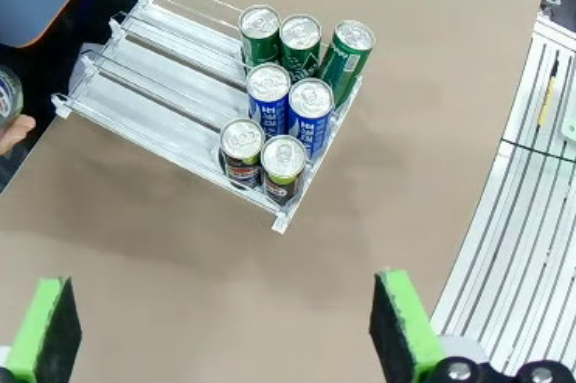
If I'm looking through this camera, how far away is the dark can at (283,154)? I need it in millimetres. 622 millimetres
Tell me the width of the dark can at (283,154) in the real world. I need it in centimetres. 4.5 centimetres
